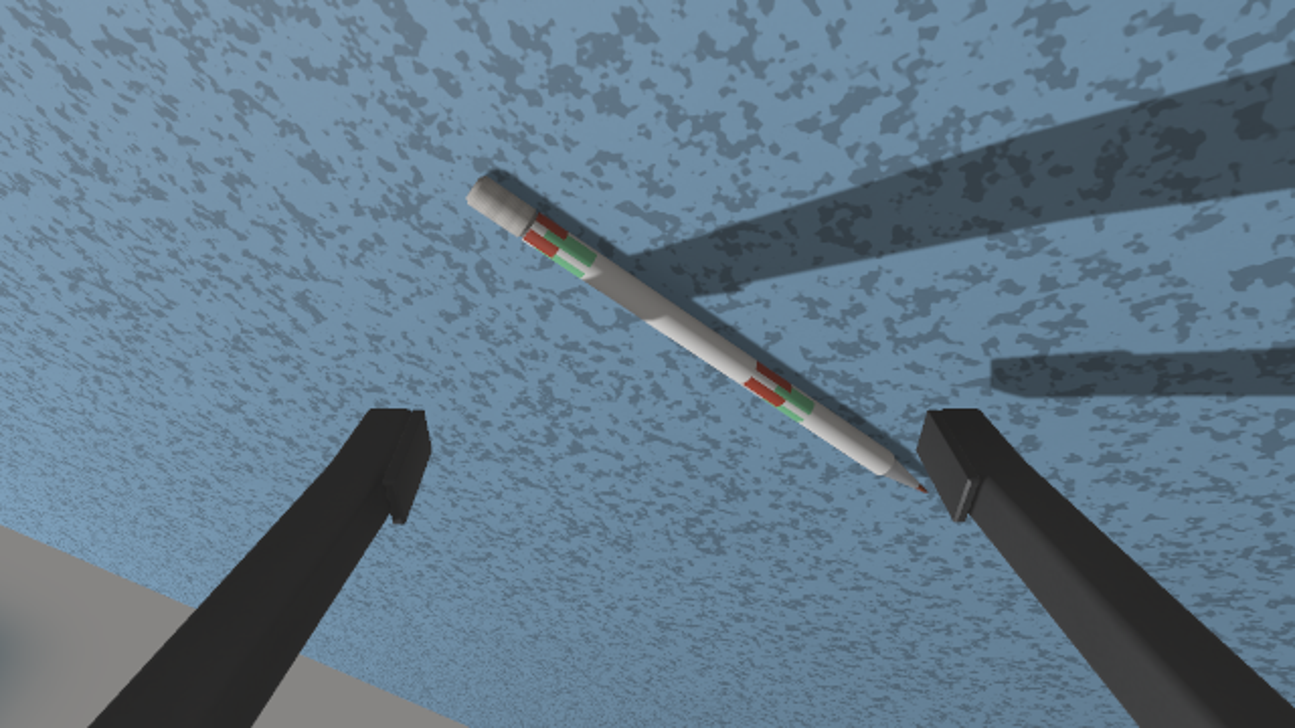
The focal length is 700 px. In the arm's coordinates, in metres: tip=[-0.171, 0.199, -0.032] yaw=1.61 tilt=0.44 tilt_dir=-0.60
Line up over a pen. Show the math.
Pen: at (680, 326)
Where the gripper would land: (701, 341)
Gap right in the picture ≈ -0.006 m
Gap up in the picture ≈ 0.003 m
Picture right, in the arm's axes = (cos(yaw), sin(yaw)) = (cos(1.61), sin(1.61)) = (-0.039, 0.999)
Picture up, in the arm's axes = (-sin(yaw), cos(yaw)) = (-0.999, -0.039)
Move = gap right × picture right + gap up × picture up = -0.006 × (-0.039, 0.999) + 0.003 × (-0.999, -0.039) = (-0.003, -0.006) m
Target = tip + move = (-0.171, 0.199) + (-0.003, -0.006) = (-0.174, 0.193) m
Distance to move = √((-0.003)² + (-0.006)²) = 0.007 m
Lined up already (within 0.02 m)? 0.007 < 0.02, so yes
